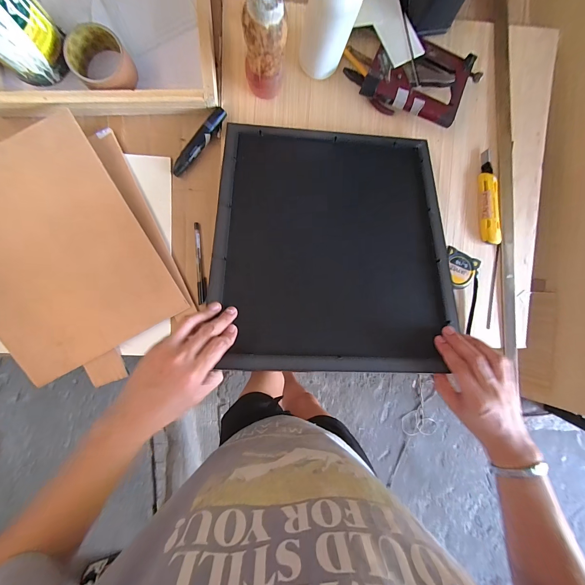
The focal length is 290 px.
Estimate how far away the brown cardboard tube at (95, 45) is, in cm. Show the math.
Edges: (64, 57), (131, 57)
True size across the view ≈ 10.5 cm
Size in pixels = 131 − 64 = 67 px
Distance = focal length × true size / size in pixels = 290 × 10.5 / 67 = 45.4 cm
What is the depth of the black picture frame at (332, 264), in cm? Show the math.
Edges: (207, 295), (454, 295)
True size across the view ≈ 37.6 cm
Size in pixels = 454 − 207 = 247 px
Distance = focal length × true size / size in pixels = 290 × 37.6 / 247 = 44.1 cm
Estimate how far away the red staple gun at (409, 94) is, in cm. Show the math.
Edges: (359, 74), (461, 98)
True size across the view ≈ 18.0 cm
Size in pixels = √((461 − 359)² + (98 − 74)²) = 105 px
Distance = focal length × true size / size in pixels = 290 × 18.0 / 105 = 49.7 cm
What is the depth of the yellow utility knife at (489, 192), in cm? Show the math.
Edges: (485, 150), (491, 244)
True size across the view ≈ 17.3 cm
Size in pixels = √((491 − 485)² + (244 − 150)²) = 94 px
Distance = focal length × true size / size in pixels = 290 × 17.3 / 94 = 53.4 cm
